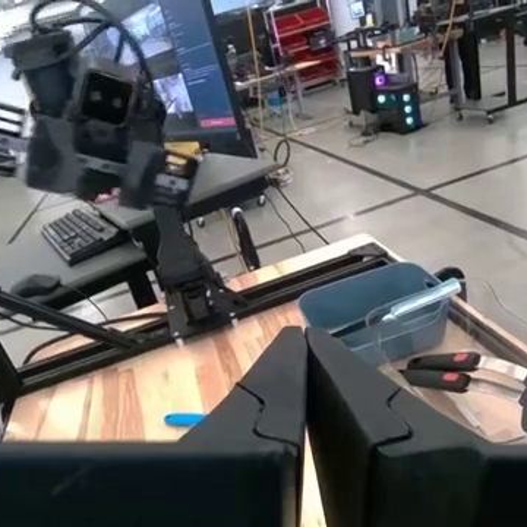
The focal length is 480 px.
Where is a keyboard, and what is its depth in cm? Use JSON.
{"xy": [81, 234], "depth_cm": 129.8}
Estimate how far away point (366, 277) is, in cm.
76.3
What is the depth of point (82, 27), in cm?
46.9
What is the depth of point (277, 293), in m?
0.929
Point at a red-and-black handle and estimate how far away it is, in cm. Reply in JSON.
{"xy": [461, 360], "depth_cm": 56.2}
